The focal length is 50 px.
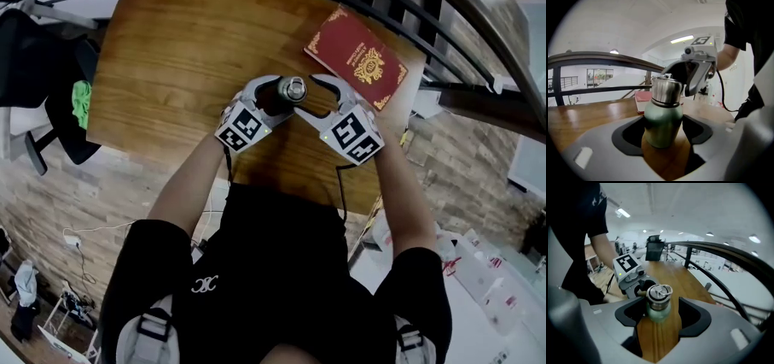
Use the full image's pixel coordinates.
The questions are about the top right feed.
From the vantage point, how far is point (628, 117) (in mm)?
161

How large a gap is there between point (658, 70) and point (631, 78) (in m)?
1.58

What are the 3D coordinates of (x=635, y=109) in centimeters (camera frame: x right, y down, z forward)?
(-11.0, 8.4, 21.3)

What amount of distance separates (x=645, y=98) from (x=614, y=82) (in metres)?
1.88

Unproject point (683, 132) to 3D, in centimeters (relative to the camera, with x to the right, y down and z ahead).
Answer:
(6.2, 12.0, 12.4)

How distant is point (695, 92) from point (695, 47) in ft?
0.41

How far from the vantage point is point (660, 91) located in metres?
0.08

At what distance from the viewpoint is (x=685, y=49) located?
11.7 cm

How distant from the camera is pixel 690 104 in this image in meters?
0.32

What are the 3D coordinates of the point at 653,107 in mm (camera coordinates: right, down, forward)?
(-13, 29, 87)

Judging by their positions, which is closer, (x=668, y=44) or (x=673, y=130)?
(x=673, y=130)

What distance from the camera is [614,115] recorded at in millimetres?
151

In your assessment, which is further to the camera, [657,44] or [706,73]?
[657,44]

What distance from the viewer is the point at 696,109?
259 mm

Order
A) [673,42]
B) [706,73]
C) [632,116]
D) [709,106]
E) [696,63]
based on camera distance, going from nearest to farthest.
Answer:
[706,73]
[696,63]
[632,116]
[709,106]
[673,42]

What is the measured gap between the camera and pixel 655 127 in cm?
8.4

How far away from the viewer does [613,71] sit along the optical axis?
398.9 cm

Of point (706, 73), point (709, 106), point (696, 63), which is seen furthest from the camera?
point (709, 106)

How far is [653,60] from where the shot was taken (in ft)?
10.79

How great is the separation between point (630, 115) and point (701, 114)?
1.009ft

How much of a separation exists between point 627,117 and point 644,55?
3.40 m

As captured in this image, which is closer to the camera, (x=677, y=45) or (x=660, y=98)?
(x=660, y=98)

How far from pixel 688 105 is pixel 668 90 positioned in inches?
11.49
